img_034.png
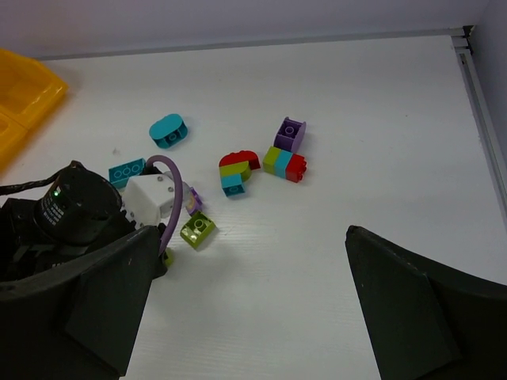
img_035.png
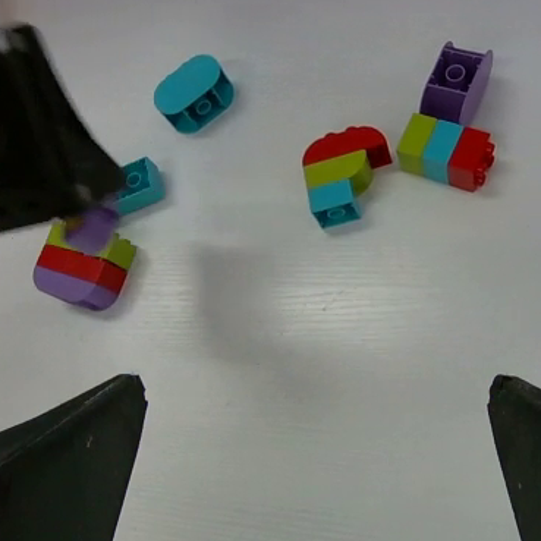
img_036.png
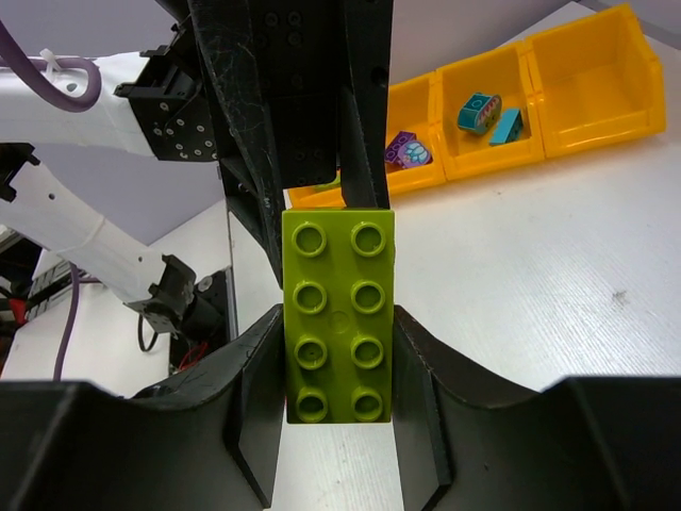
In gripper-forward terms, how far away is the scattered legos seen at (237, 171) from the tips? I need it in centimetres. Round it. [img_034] 25 cm
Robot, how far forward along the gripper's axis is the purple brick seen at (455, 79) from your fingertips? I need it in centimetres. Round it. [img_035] 31 cm
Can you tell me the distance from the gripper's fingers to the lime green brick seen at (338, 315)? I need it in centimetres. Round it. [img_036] 3 cm
